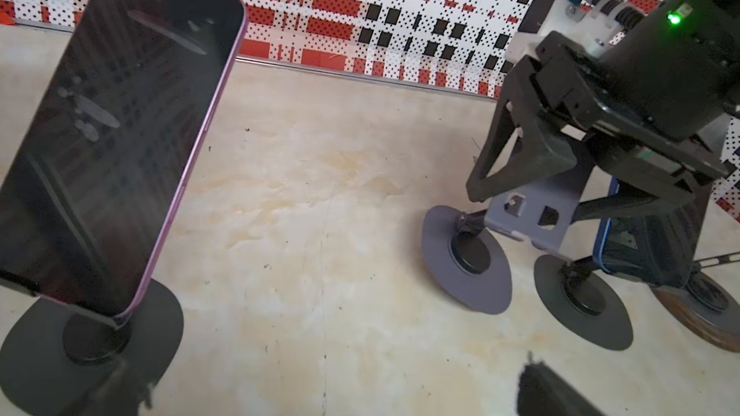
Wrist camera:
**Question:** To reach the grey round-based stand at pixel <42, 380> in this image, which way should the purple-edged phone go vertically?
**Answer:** Down

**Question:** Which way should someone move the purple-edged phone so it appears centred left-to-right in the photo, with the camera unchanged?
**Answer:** Right

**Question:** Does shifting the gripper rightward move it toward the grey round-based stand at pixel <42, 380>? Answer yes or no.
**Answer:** No

